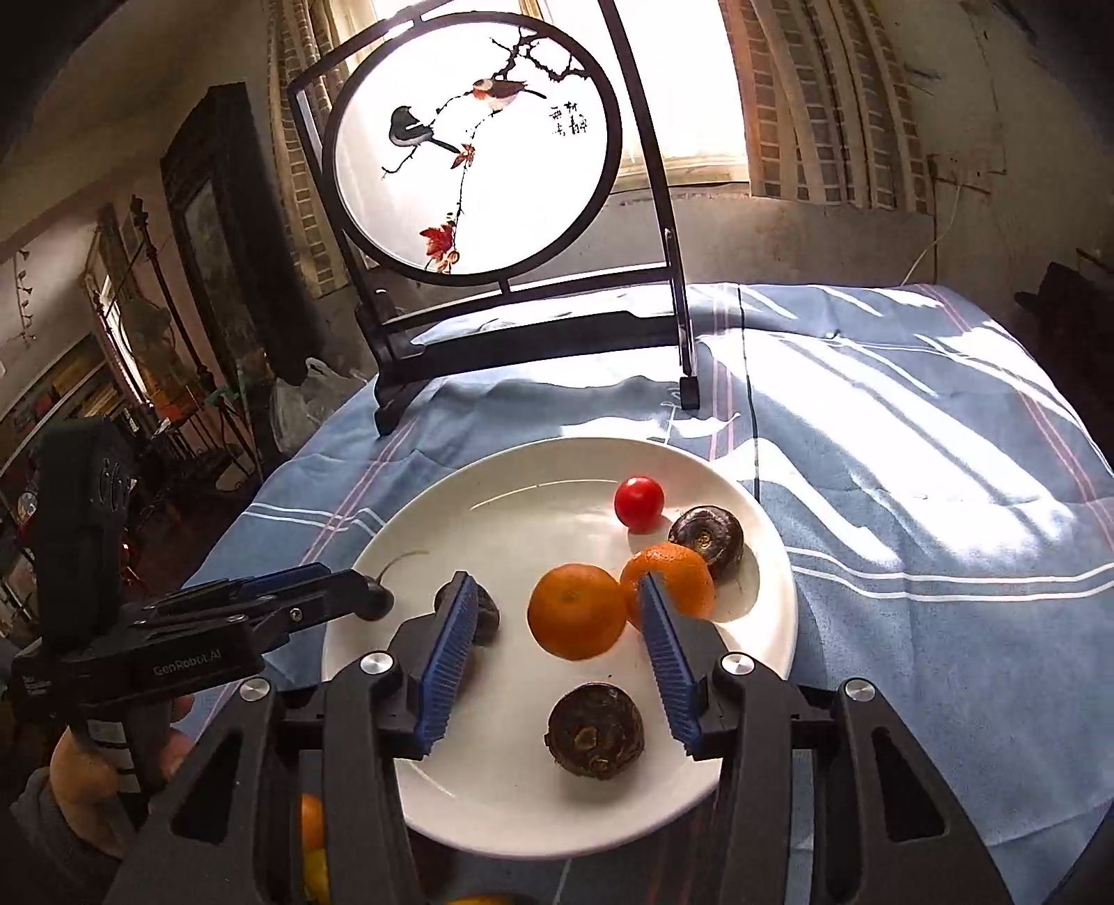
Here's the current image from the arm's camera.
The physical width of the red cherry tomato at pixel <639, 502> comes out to 3 centimeters.
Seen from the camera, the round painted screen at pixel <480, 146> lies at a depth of 31 centimeters.
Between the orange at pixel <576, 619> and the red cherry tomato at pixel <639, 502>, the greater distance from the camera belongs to the red cherry tomato.
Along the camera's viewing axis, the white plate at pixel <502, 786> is 16 centimeters out.
